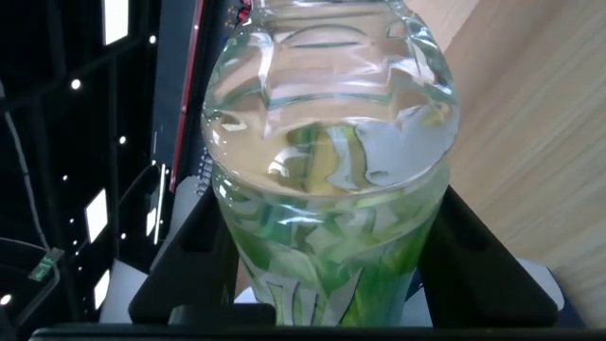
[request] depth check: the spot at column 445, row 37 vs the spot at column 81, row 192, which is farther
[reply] The spot at column 81, row 192 is further.
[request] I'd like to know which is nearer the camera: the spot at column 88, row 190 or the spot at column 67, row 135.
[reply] The spot at column 67, row 135 is nearer the lens.
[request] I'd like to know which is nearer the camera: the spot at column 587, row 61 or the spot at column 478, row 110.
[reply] The closer one is the spot at column 587, row 61.
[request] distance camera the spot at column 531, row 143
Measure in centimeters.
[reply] It's about 21.3 cm away.
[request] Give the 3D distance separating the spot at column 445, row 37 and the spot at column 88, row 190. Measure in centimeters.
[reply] Just about 363.6 cm.
